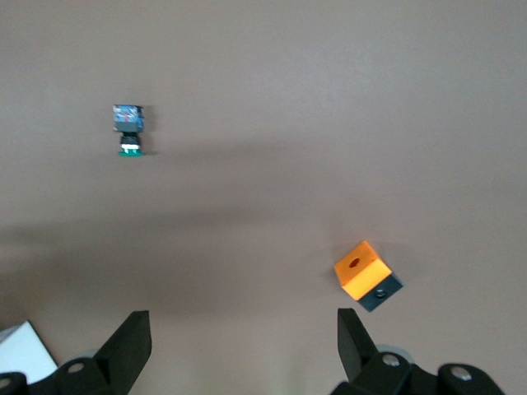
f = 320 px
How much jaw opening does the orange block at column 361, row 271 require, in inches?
2.9 inches
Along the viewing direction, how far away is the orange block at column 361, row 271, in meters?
0.492 meters
